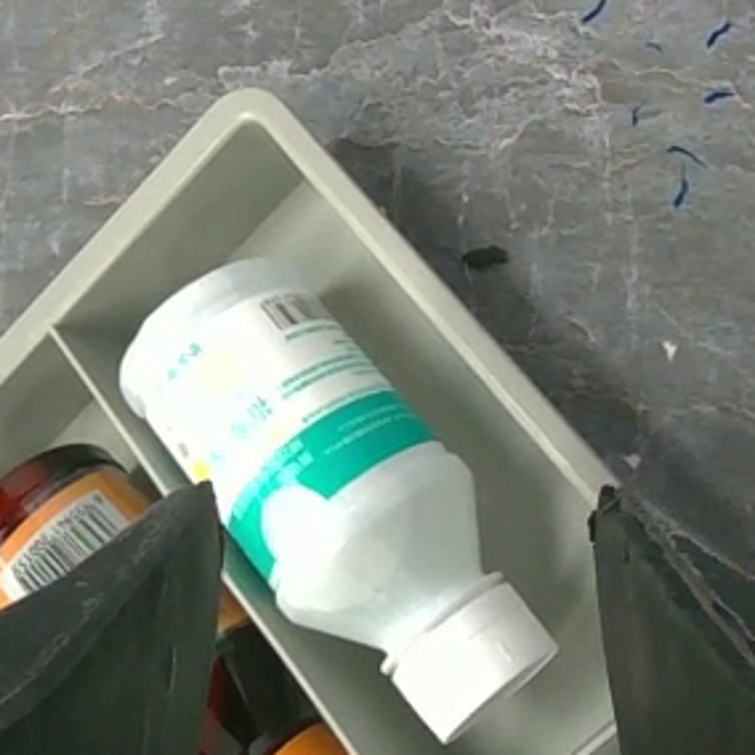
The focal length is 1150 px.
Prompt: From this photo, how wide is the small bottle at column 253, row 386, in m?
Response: The small bottle at column 253, row 386: about 0.042m.

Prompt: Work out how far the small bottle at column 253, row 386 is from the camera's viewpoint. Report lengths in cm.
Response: 22.1cm, roughly.

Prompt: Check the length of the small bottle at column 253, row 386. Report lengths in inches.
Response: around 3.9in

